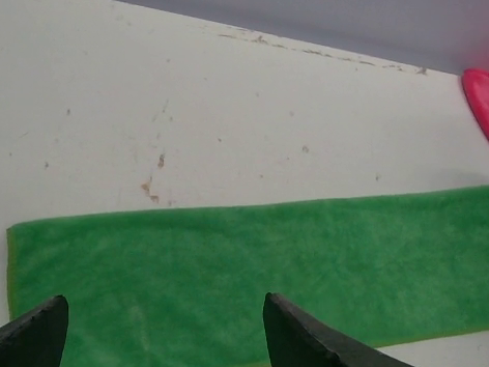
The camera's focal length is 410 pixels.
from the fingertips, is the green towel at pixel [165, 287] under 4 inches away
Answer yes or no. No
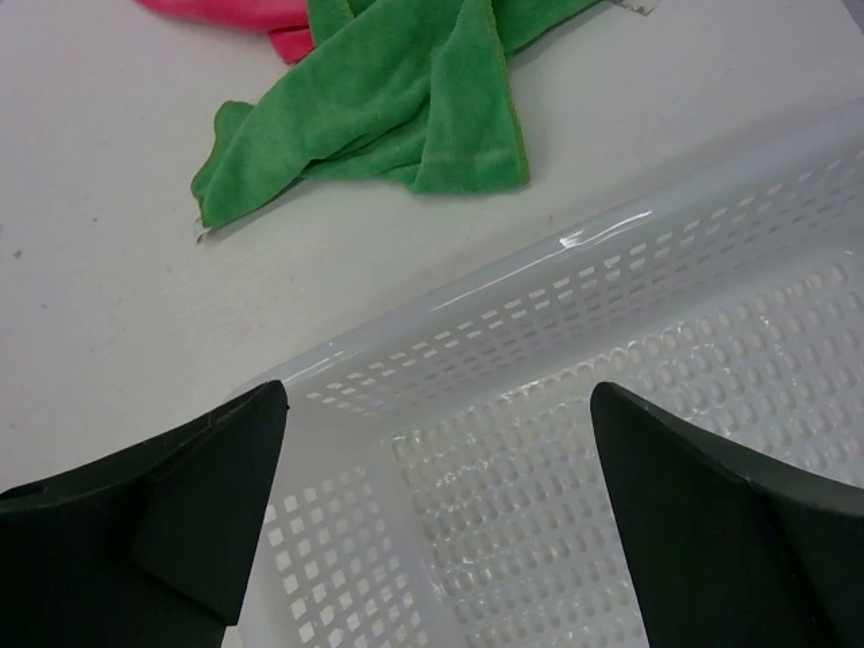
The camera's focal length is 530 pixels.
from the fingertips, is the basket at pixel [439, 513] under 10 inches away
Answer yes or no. Yes
